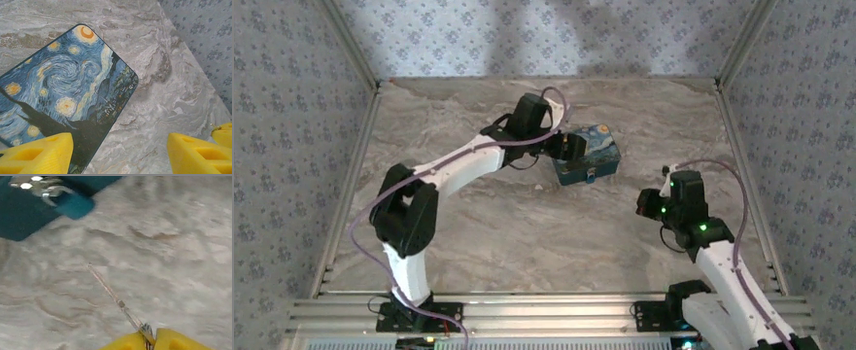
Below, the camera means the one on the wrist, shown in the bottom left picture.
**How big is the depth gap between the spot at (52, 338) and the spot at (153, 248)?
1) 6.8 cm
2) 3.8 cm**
2)

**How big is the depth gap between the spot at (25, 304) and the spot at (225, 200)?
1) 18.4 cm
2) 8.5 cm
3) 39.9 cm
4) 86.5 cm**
2)

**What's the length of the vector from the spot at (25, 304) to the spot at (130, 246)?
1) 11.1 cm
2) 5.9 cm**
1)

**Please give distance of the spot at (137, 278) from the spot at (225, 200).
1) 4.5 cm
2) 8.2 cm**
2)

